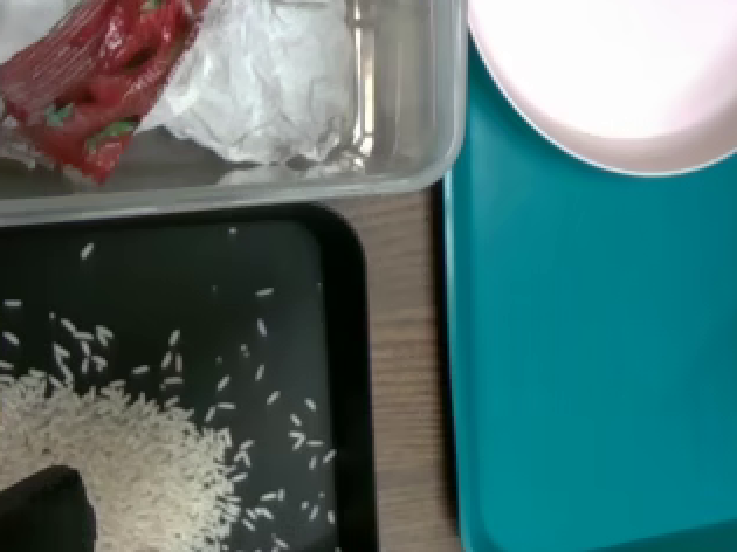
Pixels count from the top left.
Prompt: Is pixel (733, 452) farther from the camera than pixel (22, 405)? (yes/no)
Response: yes

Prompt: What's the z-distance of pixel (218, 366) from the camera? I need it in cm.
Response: Close to 32.5 centimetres.

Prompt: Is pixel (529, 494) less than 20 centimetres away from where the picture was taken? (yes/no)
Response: no

